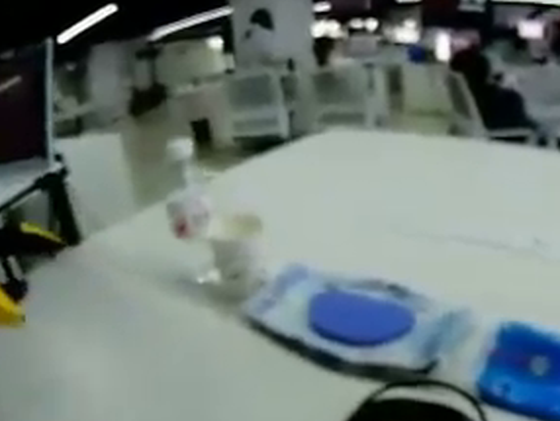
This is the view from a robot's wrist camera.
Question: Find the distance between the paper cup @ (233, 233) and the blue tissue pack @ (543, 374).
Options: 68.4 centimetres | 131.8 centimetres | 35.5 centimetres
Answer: 35.5 centimetres

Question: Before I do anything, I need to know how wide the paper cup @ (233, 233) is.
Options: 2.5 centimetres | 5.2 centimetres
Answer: 5.2 centimetres

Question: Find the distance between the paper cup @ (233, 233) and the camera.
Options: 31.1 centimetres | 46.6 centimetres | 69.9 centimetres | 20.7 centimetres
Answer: 46.6 centimetres

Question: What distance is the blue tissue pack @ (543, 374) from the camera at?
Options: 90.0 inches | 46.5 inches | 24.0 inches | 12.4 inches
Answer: 12.4 inches

